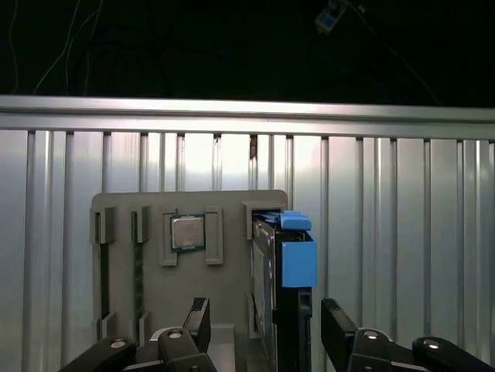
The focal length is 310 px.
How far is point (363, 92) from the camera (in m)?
1.100
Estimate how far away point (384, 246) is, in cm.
34.5
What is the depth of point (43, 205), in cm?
32.6
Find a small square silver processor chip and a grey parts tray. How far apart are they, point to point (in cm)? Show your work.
Small square silver processor chip: at (188, 228), depth ~ 31.6 cm
Grey parts tray: at (168, 248), depth ~ 31.5 cm
Difference across the image ~ 2.9 cm
Depth difference = 31.6 - 31.5 = 0.1 cm
Distance = sqrt(difference across the image**2 + depth difference**2) = sqrt(2.9**2 + 0.1**2) = 2.9 cm
